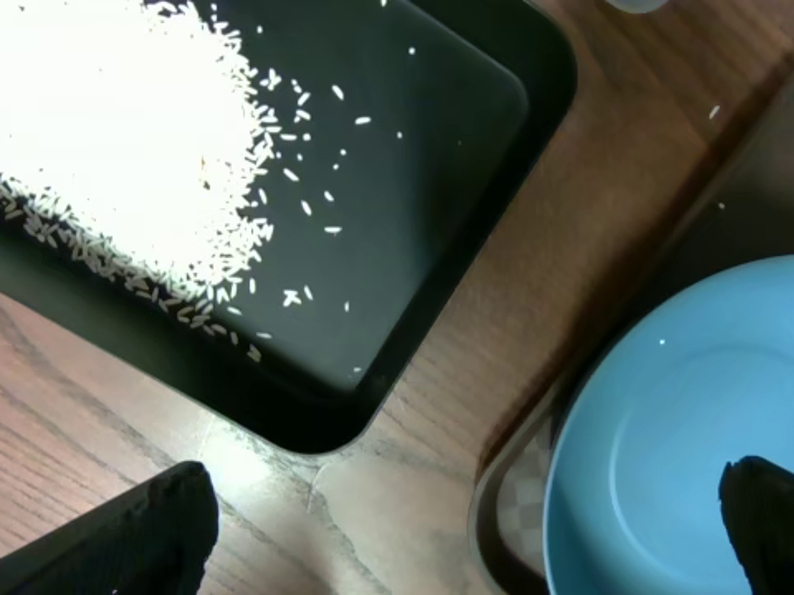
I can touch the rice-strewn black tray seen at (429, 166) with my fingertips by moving 1.5 centimeters to the left, 2.2 centimeters up and 16.1 centimeters forward.
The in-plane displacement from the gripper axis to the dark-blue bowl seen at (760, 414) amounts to 14.0 centimeters to the right and 8.8 centimeters down.
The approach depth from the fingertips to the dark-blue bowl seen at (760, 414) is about 13.3 centimeters.
